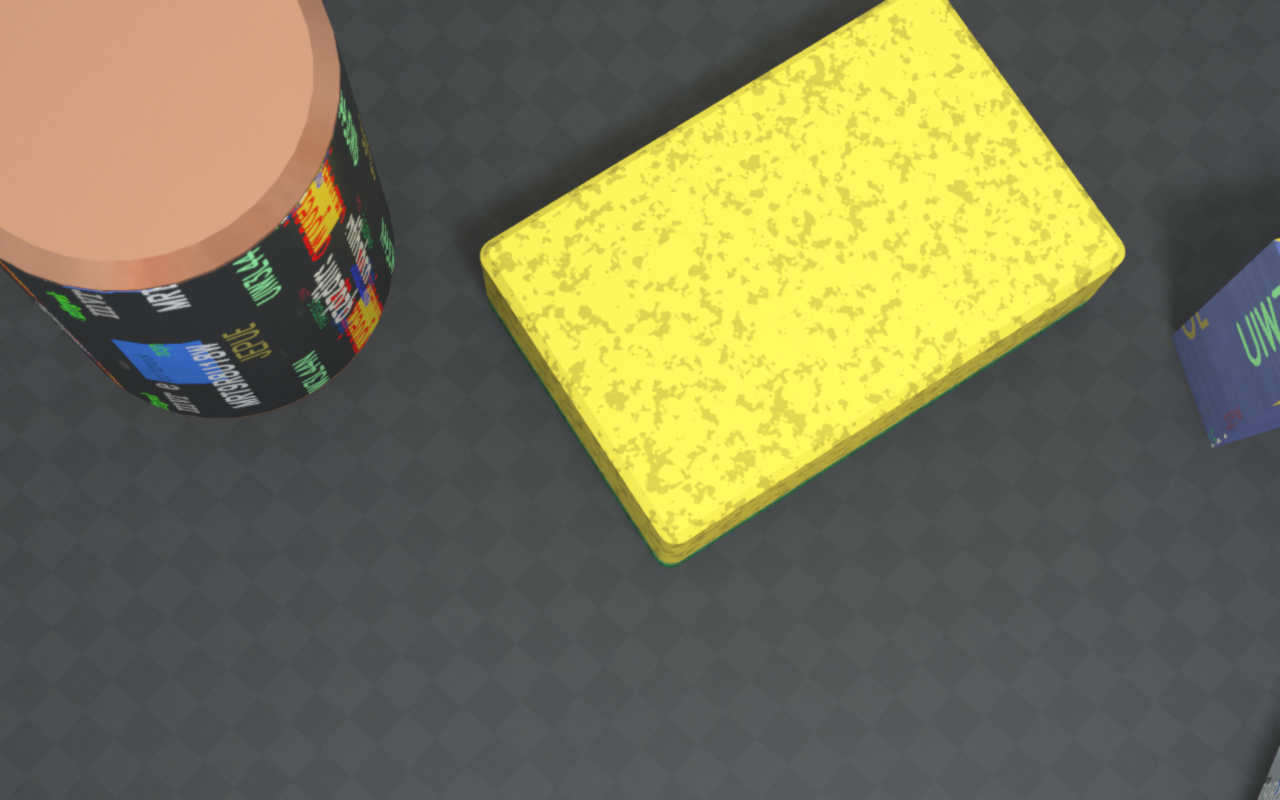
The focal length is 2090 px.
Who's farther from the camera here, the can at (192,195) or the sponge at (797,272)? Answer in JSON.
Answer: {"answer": "sponge"}
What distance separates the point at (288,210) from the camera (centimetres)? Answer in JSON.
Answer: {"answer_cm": 35.8}
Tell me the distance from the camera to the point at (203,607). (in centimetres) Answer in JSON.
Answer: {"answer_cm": 44.9}
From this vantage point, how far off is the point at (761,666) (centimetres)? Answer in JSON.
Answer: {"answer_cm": 44.8}
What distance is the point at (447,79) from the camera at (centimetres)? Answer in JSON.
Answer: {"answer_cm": 47.7}
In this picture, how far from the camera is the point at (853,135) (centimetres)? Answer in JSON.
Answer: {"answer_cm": 43.7}
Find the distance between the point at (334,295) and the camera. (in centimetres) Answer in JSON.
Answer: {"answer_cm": 41.3}
